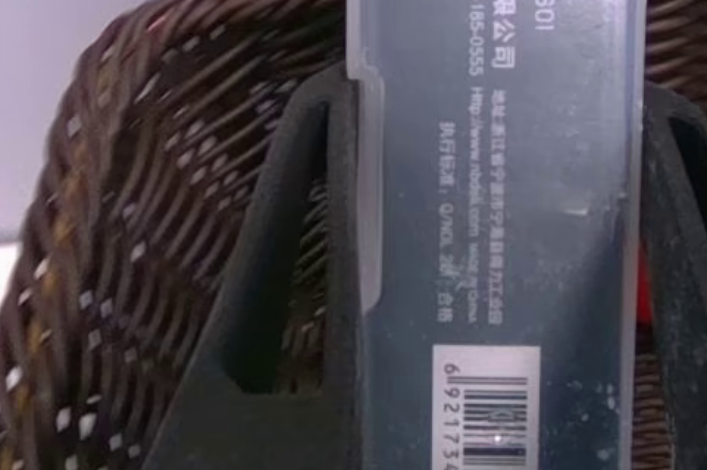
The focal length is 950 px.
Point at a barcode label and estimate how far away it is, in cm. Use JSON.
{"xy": [485, 376], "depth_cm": 11.9}
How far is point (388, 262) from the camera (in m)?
0.118
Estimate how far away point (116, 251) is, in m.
0.190
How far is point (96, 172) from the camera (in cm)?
19.4
